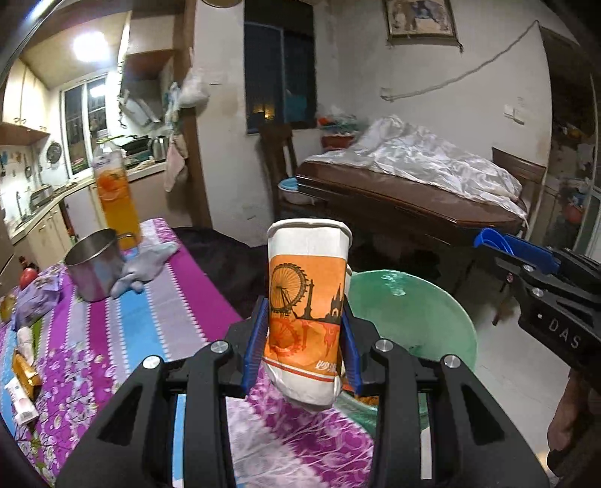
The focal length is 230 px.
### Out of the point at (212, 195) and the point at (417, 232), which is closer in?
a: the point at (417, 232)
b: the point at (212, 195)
a: the point at (417, 232)

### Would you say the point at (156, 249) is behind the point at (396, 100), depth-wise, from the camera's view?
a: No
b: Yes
a: No

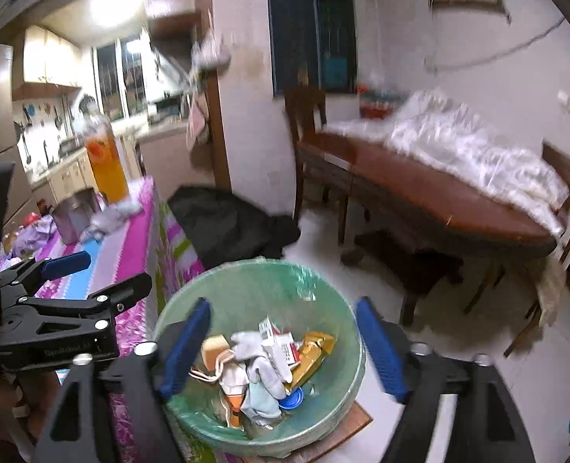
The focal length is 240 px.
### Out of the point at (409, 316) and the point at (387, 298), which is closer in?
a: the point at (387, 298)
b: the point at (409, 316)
b: the point at (409, 316)

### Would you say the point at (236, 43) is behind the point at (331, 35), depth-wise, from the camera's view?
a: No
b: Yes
a: No

